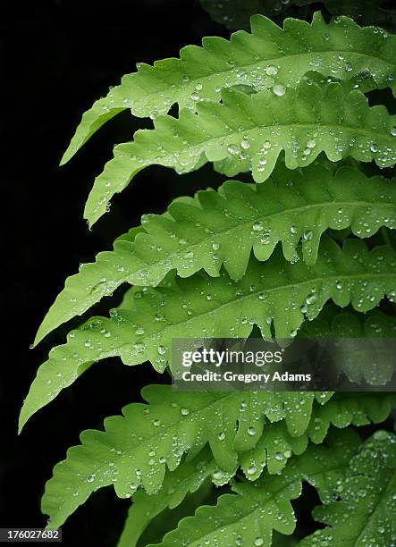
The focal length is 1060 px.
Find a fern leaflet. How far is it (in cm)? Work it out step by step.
Location: (169, 441)
Edge pixels: (48, 482), (324, 393)
Size in pixels = √((324 − 48)² + (482 − 393)²) = 290 px
True size ≈ 8.0 cm
Distance = focal length × true size ÷ size in pixels = 1060 × 8.0 ÷ 290 = 29.2 cm
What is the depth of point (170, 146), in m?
0.284
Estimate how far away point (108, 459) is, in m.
0.290
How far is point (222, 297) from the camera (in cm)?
29.3
